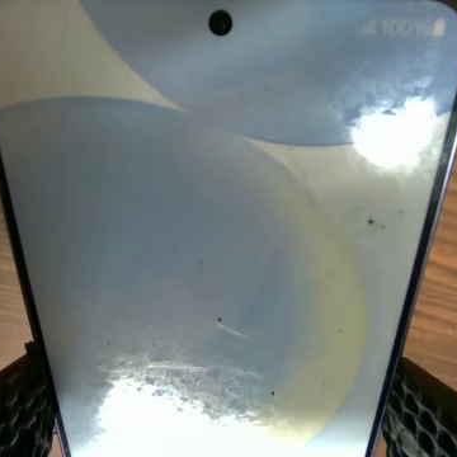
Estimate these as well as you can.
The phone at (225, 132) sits 5.8cm from the gripper's fingertips.
